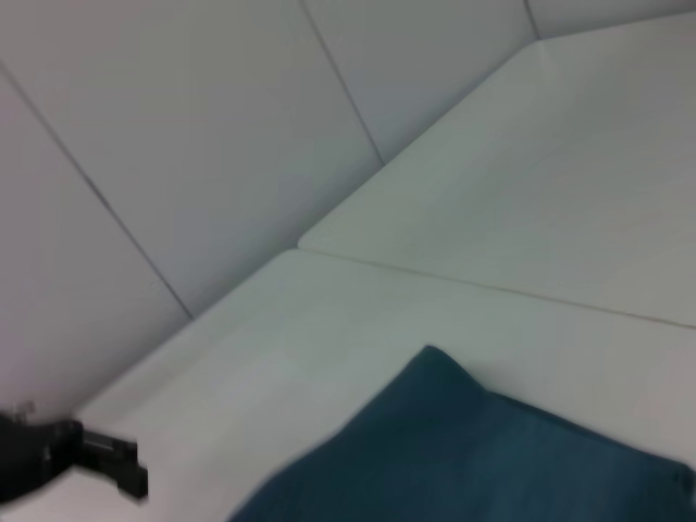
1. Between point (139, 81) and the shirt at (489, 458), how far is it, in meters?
0.663 meters
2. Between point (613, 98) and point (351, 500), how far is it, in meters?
0.627 meters
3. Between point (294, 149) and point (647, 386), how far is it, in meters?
0.672 meters
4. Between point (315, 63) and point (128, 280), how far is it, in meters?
0.416 meters
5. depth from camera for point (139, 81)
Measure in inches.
34.1 inches
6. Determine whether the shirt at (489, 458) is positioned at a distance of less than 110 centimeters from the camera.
yes
